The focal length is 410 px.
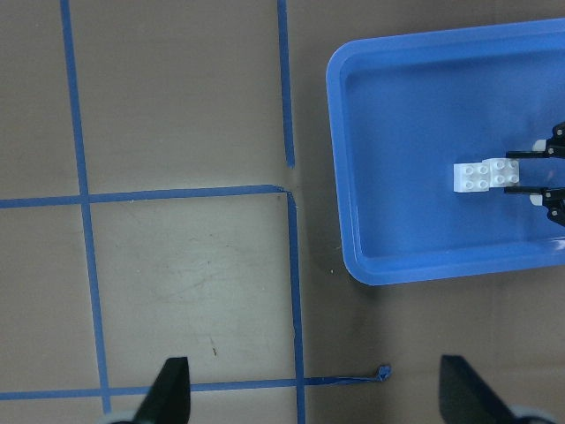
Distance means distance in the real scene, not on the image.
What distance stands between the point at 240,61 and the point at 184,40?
0.067m

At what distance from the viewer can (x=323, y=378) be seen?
1.658ft

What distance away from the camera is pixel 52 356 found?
50.0cm

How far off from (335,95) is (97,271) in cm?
34.2

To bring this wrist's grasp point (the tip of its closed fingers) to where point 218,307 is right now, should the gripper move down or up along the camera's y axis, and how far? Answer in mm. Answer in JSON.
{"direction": "down", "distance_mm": 56}

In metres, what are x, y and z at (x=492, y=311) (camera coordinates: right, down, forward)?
(0.252, 0.119, 0.497)

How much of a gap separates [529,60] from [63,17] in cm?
52.6

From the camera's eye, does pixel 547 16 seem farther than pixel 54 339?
No

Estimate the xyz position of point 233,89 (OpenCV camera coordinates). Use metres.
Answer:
(-0.058, -0.141, 0.466)

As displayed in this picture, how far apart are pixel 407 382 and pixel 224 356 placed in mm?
228

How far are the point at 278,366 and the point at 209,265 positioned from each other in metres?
0.151

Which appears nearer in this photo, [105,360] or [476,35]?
[476,35]

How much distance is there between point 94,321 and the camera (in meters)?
0.495

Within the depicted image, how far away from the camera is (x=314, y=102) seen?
46.7cm

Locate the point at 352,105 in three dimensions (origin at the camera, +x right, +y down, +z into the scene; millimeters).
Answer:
(77, -123, 466)

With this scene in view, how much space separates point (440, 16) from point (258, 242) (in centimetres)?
32.9

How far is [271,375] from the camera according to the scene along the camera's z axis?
0.505 m

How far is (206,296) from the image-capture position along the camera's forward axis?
493 mm

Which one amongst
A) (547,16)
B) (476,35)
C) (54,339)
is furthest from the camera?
(54,339)

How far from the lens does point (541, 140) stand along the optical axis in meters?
0.459

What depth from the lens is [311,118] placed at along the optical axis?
0.470 meters

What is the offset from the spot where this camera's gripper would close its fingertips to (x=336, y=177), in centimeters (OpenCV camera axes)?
(4.4, -9.6, 28.6)

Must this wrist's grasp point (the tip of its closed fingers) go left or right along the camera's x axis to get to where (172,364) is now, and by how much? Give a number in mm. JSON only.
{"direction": "left", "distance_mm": 50}

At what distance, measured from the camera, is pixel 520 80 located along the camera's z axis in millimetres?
465

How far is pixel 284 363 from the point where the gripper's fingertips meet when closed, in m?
0.366

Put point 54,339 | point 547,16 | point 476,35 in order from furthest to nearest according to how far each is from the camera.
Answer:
point 54,339, point 547,16, point 476,35
